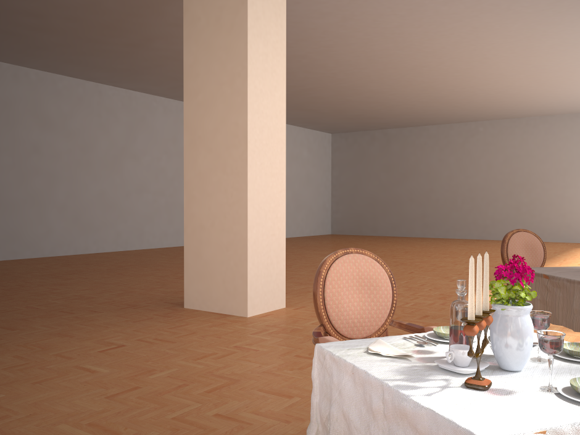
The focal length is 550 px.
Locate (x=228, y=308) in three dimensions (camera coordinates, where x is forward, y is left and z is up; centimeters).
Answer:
(561, 63, -93)

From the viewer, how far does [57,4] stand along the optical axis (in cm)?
789

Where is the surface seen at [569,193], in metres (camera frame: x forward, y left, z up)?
(16.94, -8.69, 0.75)

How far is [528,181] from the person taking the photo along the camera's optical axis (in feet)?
57.8

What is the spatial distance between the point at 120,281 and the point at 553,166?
14.4 meters

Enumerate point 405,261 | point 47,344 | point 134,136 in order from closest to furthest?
1. point 47,344
2. point 405,261
3. point 134,136

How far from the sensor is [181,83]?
12.9m

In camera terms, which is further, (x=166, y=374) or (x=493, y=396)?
(x=166, y=374)

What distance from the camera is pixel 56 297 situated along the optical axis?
21.8ft

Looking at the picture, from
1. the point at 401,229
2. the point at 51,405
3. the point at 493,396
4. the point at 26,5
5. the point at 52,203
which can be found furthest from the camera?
the point at 401,229

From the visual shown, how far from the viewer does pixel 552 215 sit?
17.2 m

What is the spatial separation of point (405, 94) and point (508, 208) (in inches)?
254

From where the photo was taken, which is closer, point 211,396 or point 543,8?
point 211,396

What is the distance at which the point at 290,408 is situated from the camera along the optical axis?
3008mm

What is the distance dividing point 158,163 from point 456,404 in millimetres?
13930

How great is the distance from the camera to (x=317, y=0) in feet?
25.3

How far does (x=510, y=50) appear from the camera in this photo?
10130mm

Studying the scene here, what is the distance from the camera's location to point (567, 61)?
1084 cm

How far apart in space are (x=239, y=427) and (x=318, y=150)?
61.1ft

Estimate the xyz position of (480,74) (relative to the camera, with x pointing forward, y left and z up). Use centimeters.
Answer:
(1193, -415, 312)

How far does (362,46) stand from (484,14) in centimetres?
232

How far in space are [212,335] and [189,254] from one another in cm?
144
